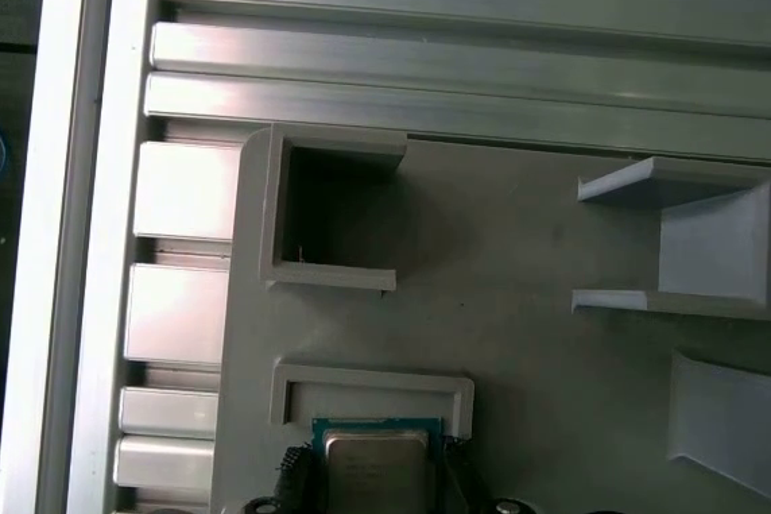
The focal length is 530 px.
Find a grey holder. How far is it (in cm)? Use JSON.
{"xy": [715, 208], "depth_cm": 14.6}
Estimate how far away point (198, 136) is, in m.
0.178
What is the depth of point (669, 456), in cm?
16.6
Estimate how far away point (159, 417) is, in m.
0.171
